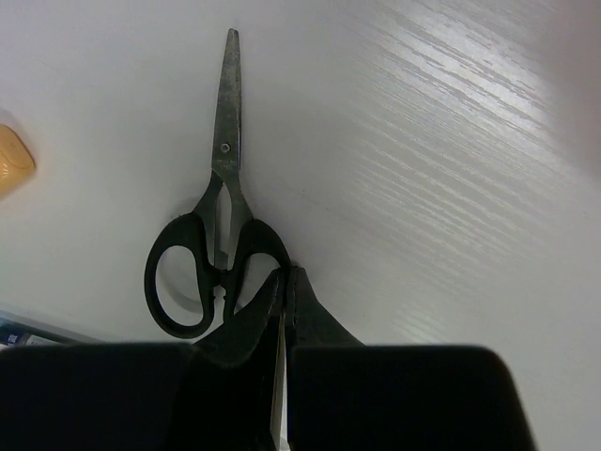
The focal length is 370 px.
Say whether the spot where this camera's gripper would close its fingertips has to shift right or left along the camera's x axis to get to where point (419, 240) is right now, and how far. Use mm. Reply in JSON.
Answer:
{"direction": "right", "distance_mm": 49}

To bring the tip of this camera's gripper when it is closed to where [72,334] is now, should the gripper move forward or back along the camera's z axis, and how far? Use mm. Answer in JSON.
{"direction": "forward", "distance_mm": 23}

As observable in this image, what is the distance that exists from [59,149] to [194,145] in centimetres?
5.6

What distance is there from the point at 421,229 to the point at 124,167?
115mm

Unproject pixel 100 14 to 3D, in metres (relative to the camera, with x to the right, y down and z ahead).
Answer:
(-0.070, -0.074, 0.127)

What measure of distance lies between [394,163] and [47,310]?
0.167m

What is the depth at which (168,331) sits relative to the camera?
15.0cm

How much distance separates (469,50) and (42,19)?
0.147 meters

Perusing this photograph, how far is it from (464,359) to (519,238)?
0.118 metres

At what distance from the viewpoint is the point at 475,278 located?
13.9cm

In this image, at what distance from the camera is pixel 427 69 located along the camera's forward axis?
12.0 cm

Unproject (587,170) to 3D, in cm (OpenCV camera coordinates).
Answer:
(9.5, -1.9, 12.3)

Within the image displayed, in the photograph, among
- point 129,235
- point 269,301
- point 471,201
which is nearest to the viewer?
point 269,301

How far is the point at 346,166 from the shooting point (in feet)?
0.435

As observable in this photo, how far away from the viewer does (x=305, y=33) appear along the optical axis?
0.121 metres

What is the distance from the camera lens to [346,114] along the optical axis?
0.417 ft

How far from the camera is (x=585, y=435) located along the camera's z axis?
15.4cm

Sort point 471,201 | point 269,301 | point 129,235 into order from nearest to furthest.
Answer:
point 269,301 → point 471,201 → point 129,235

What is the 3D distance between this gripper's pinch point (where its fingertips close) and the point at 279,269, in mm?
7

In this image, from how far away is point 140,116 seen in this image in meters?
0.136

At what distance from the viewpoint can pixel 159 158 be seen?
0.140 metres

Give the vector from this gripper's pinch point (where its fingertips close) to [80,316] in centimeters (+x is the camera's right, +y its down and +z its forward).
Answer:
(-9.6, 2.1, 1.9)

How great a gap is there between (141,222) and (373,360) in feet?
0.450

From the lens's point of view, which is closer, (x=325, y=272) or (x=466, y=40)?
(x=466, y=40)

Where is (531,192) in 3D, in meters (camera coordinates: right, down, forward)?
(0.079, -0.012, 0.127)

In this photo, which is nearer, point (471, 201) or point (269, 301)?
point (269, 301)
